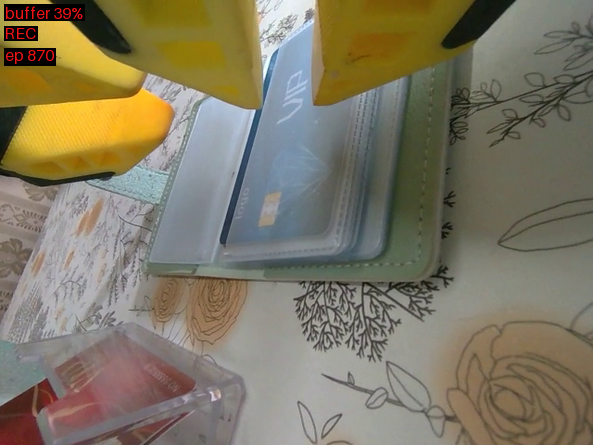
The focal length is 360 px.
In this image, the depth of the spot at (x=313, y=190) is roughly 99 mm.
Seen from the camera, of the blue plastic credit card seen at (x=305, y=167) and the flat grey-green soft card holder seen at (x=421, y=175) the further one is the blue plastic credit card.
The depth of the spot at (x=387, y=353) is 79 mm.
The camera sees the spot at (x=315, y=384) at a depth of 91 mm.
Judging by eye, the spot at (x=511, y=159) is 75 mm from the camera.
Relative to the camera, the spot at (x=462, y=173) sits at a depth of 82 mm.
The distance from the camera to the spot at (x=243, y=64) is 68 mm.
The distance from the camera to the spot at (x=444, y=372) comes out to 70 mm.
